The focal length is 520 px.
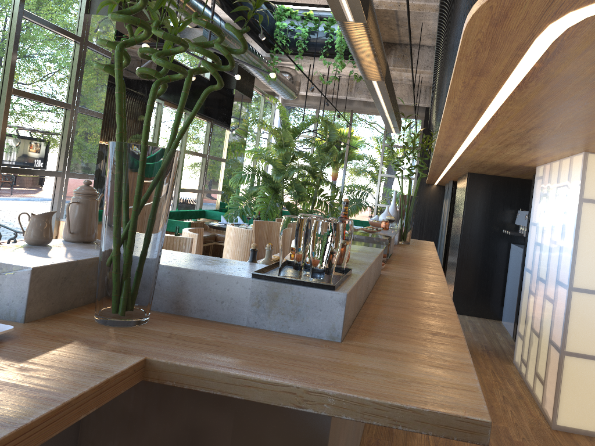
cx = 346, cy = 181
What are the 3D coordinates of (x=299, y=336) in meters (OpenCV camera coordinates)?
(-0.14, 0.48, 1.59)

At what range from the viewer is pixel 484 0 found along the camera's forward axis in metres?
1.30

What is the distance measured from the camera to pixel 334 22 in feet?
31.6

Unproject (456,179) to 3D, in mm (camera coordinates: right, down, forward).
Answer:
(2038, -48, 9534)

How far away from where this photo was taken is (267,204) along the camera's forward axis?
9.74 m

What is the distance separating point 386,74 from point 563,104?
1.57 meters

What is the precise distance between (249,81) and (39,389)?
405 inches

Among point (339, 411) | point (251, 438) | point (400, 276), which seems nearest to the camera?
point (339, 411)

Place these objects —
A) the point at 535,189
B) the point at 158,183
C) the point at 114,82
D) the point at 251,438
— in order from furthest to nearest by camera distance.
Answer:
1. the point at 114,82
2. the point at 535,189
3. the point at 251,438
4. the point at 158,183

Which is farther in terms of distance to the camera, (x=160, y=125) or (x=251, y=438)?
(x=160, y=125)

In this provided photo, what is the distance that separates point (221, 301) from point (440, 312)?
100cm

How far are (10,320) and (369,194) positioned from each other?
12.7 metres

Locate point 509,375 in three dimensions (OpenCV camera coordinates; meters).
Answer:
(1.54, 1.82, 4.85)

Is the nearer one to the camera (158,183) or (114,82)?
(158,183)

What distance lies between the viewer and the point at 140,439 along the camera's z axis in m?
1.66

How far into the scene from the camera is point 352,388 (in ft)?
3.99

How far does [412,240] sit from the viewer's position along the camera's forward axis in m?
6.21

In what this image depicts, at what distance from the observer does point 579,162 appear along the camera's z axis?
152 inches

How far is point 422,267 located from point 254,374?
2.57 meters

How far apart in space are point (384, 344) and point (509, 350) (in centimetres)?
465

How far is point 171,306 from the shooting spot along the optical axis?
1668 mm

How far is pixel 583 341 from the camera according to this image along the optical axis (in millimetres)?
3721
